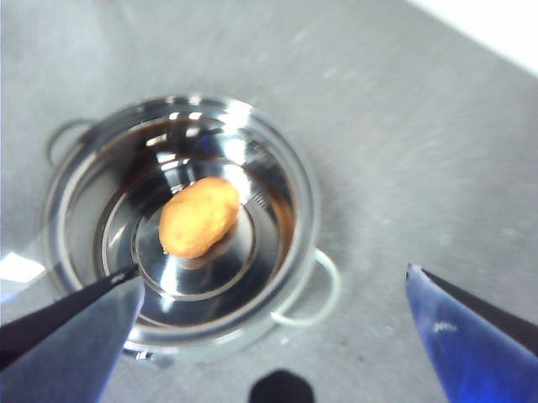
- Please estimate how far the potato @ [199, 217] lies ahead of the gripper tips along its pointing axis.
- Estimated 21.9 centimeters.
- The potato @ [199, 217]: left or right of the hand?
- My answer: left.
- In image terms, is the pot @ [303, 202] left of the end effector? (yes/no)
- no
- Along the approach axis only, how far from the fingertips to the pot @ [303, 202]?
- 20.8 centimeters forward.
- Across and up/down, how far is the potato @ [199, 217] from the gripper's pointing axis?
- Move 7.3 centimeters left and 7.4 centimeters down.
